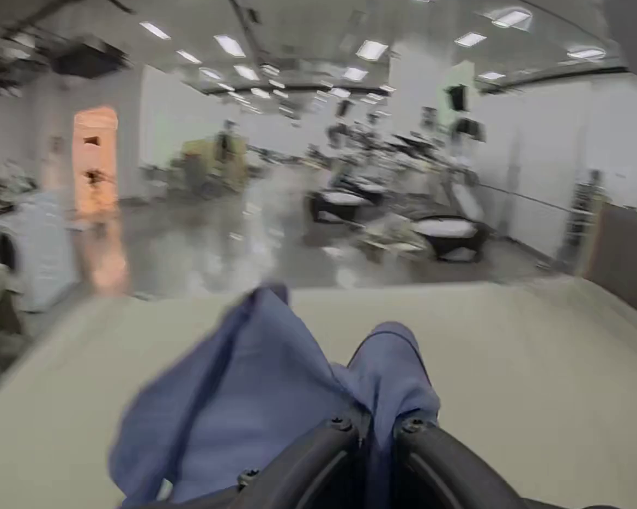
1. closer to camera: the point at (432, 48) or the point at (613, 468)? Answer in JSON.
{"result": "point at (613, 468)"}
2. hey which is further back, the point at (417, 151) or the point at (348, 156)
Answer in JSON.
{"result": "point at (348, 156)"}
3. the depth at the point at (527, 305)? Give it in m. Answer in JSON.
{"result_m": 0.81}
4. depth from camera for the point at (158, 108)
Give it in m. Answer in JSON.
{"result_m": 6.25}
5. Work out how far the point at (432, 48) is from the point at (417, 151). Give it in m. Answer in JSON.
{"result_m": 4.51}
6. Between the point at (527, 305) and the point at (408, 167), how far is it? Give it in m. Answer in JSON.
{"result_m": 3.23}
